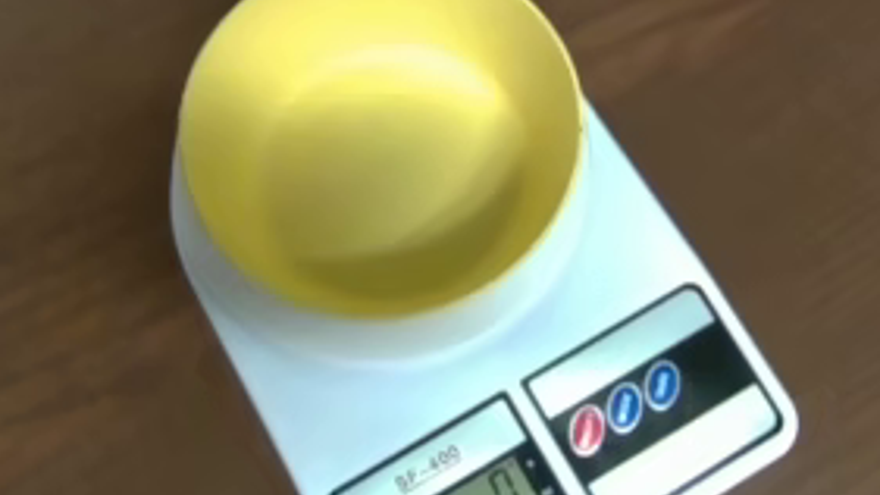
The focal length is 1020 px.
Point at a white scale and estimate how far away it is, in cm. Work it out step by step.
Location: (508, 430)
Edges: (275, 437), (663, 207)
Apparent size = √((663 - 275)² + (437 - 207)²) = 451 px
Real size ≈ 15.0 cm
Depth = focal length · real size / apparent size = 1020 · 15.0 / 451 = 33.9 cm
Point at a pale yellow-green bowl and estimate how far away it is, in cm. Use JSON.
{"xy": [383, 98], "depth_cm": 34.3}
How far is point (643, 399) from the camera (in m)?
0.33
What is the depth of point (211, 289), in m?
0.34
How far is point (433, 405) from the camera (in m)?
0.33
